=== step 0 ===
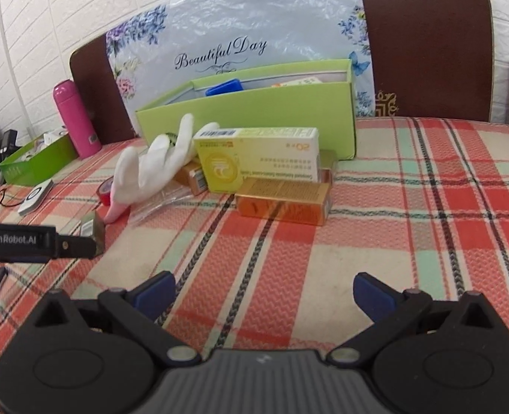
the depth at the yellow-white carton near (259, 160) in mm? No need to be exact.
249
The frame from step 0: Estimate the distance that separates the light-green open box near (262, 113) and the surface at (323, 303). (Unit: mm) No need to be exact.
200
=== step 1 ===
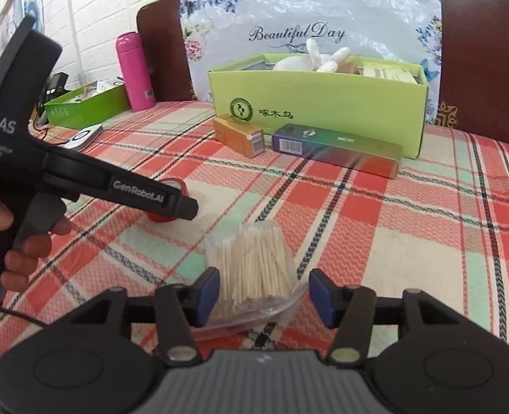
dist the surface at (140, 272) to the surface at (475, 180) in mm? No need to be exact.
341
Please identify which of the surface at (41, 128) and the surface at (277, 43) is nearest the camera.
surface at (277, 43)
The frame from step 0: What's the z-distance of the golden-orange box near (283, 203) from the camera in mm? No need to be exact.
229
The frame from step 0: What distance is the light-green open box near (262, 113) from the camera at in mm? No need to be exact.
282
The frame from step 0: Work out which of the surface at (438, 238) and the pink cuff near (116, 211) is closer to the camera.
surface at (438, 238)
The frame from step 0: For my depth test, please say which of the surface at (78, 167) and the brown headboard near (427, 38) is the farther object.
surface at (78, 167)
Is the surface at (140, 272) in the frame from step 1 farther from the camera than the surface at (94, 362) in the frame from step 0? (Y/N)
Y
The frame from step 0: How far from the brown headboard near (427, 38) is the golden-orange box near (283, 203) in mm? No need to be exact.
332
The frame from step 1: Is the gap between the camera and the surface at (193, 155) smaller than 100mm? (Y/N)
N
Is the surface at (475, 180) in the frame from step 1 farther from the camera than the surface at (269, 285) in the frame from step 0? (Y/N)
Y
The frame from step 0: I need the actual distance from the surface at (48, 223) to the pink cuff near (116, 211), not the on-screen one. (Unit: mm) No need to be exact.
168
